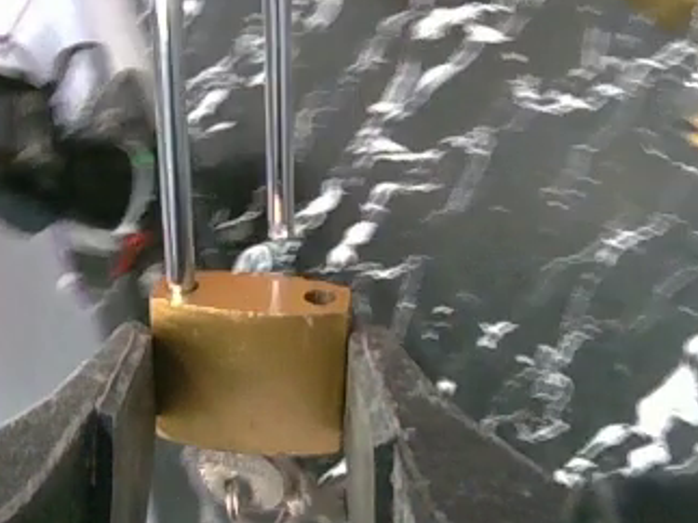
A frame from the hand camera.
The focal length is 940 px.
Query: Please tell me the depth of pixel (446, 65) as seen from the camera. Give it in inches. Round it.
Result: Looks like 18 in.
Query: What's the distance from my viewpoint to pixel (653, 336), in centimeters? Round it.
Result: Maybe 36 cm.
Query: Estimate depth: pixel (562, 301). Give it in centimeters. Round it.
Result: 39 cm or so.
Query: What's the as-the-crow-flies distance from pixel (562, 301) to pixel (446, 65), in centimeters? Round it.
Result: Somewhere around 14 cm.
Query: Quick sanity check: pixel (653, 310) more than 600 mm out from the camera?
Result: No
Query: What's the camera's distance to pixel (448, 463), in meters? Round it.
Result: Its depth is about 0.09 m.
